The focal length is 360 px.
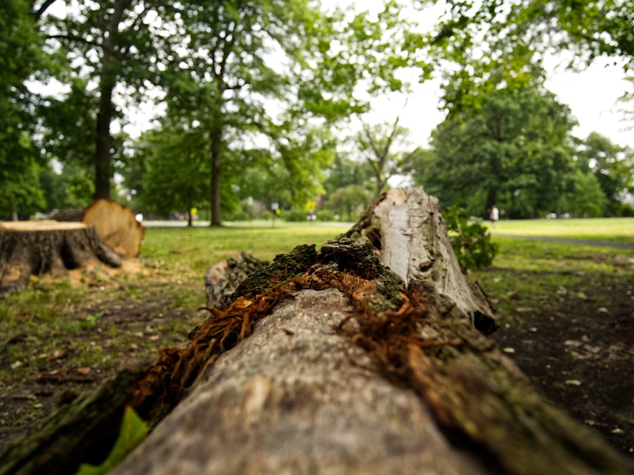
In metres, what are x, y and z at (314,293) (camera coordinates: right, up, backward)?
(-0.01, -0.18, -1.19)

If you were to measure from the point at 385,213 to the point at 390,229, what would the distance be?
1.68 ft

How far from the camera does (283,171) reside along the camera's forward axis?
26744mm

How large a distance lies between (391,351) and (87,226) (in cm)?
838

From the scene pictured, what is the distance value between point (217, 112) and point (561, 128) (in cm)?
1456

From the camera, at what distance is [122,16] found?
15.1 meters

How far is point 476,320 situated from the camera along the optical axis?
6.70 ft

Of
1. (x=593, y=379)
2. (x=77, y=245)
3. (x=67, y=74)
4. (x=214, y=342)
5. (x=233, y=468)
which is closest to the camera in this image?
(x=233, y=468)

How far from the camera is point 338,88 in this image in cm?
1613

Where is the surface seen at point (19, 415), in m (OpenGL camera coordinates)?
(-2.19, -1.32, -2.78)

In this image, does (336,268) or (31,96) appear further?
(31,96)

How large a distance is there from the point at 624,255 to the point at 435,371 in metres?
12.3

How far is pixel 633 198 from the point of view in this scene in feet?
244

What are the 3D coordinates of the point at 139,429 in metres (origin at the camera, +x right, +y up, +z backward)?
(-0.31, -0.34, -0.65)

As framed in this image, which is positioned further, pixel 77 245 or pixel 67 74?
pixel 67 74

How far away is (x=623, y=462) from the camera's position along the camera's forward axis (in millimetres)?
437

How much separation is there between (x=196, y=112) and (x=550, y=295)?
18051 millimetres

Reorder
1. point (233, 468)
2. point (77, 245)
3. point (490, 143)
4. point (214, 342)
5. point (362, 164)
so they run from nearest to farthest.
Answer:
point (233, 468) → point (214, 342) → point (77, 245) → point (490, 143) → point (362, 164)

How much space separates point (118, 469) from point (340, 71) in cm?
1621

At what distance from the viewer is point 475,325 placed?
2045mm

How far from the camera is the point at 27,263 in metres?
6.31

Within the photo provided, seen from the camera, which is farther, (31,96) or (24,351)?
(31,96)

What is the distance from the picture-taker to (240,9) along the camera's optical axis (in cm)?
1846
